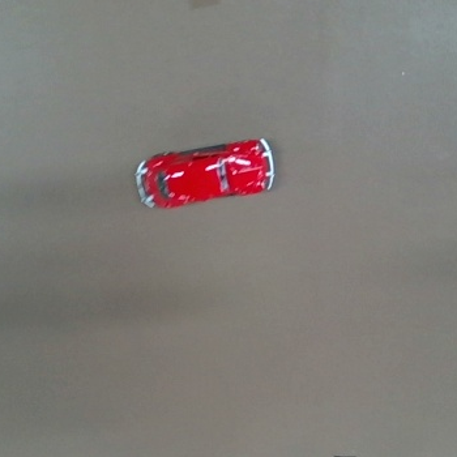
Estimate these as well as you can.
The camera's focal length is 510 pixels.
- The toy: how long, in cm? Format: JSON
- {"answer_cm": 11.9}
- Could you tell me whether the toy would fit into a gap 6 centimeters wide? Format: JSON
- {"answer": true}
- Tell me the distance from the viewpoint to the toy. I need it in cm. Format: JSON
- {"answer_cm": 42.3}
